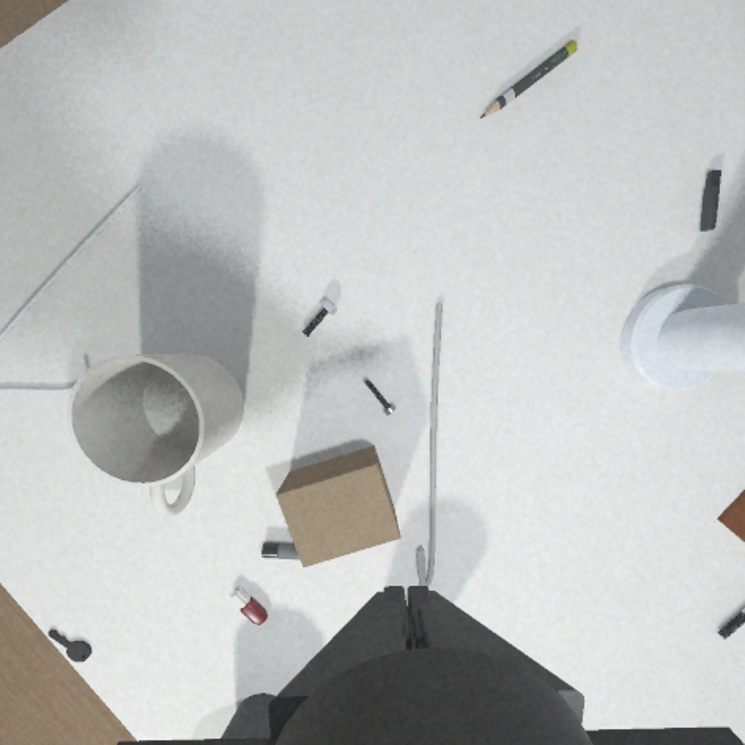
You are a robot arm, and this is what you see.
Input: am i left of the box at column 337, row 506
(yes/no)
Output: no
Input: Estimate the sideways and vertical offset of the bolt at column 320, row 315 from the gripper's line of sight. No need to be exact. Use a full sentence.
Output: The lateral and vertical move bringing the gripper in line with the bolt at column 320, row 315 is 51 mm left and 96 mm up.
Input: Which way is the battery at column 279, row 550 from the gripper, left or right? Use a full sentence.
Output: In this image, the battery at column 279, row 550 sits on the gripper's left.
Input: From where the fingers are now, what move reaches the bolt at column 380, row 397? Give all three directions. No need to be exact. Use a full sentence.
Output: The TCP reaches the bolt at column 380, row 397 after a tool-frame translation of 1 mm left, 27 mm up and 263 mm forward.
Input: Check the wrist cam and decide if the hand goes up or down to aim at the plug at column 249, row 607. Use a full sentence.
Output: To face the plug at column 249, row 607 head-on, the arm should shift in its camera frame down.
